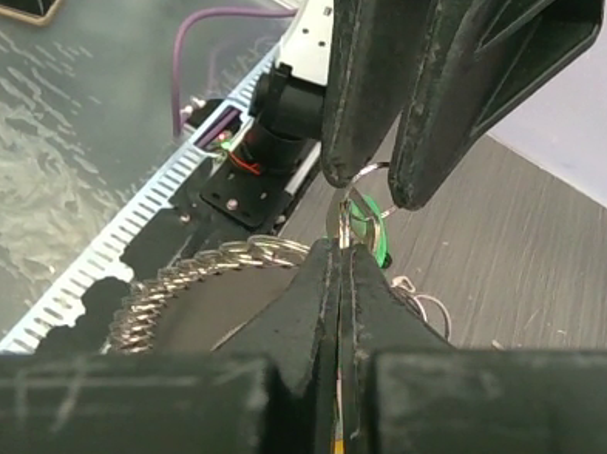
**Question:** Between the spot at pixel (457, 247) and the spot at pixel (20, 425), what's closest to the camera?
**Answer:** the spot at pixel (20, 425)

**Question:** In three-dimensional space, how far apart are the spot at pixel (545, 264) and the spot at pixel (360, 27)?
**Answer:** 65.9 centimeters

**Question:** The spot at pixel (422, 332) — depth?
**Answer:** 8.9 centimeters

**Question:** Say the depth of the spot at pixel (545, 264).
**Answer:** 72.7 centimeters

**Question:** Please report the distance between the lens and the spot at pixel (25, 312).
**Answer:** 51.6 centimeters

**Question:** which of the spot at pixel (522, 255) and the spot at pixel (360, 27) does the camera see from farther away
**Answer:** the spot at pixel (522, 255)

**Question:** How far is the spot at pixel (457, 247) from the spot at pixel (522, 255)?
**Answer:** 9.1 centimeters

